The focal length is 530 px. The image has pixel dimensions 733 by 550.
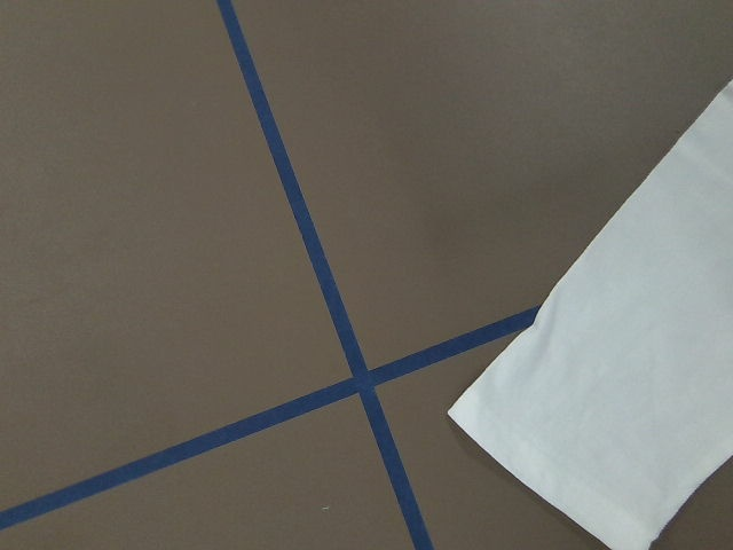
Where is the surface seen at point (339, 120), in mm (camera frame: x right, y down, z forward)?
(-18, -106, 358)

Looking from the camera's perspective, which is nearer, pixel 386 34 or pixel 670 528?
pixel 670 528

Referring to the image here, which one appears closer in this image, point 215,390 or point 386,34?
point 215,390

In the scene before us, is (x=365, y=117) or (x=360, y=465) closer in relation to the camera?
(x=360, y=465)

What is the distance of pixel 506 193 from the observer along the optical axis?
0.345 m

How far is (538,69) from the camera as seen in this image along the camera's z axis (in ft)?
1.196

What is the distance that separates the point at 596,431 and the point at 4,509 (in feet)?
1.137

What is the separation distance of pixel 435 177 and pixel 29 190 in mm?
267

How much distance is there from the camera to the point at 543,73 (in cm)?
36.4

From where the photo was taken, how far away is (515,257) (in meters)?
0.336

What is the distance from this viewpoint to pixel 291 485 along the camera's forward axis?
307 mm

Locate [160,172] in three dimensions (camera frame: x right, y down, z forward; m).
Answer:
(-0.136, -0.070, 0.351)

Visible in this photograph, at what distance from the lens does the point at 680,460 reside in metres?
0.305

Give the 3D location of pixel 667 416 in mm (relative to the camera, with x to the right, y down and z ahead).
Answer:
(175, 81, 311)

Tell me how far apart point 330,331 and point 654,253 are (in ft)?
0.684

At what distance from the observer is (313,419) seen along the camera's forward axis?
315mm

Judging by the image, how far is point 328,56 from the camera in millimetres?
369

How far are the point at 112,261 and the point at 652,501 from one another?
0.352 m

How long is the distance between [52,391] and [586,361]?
322 millimetres

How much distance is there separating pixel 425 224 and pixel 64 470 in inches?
10.30

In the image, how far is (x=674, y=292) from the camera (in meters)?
0.328
